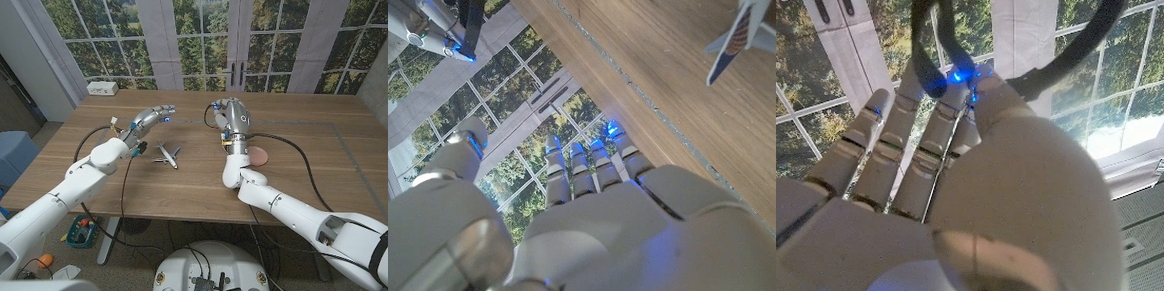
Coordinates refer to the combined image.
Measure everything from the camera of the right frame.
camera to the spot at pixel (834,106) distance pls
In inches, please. 18.3 in
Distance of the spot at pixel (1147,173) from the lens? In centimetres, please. 96.7 cm
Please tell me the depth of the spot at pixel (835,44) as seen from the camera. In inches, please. 16.3 in
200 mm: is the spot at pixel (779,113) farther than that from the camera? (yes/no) yes
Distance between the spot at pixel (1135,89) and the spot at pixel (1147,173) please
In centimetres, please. 38.8 cm
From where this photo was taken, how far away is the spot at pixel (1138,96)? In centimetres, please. 75.0 cm
